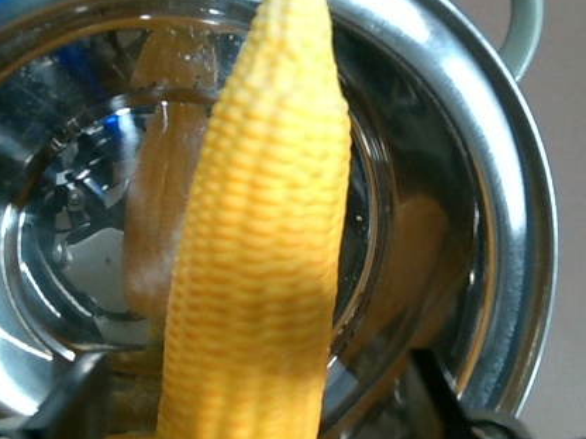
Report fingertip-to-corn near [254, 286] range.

Around 0.03 metres.

